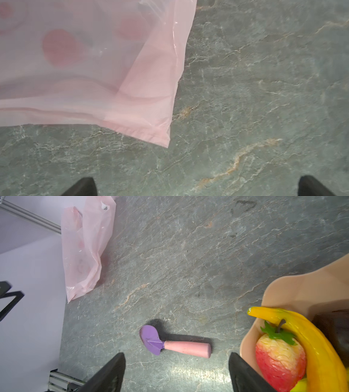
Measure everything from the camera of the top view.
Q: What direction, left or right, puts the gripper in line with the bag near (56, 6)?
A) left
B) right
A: A)
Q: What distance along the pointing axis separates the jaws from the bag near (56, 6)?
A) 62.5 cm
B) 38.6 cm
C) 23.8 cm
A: C)
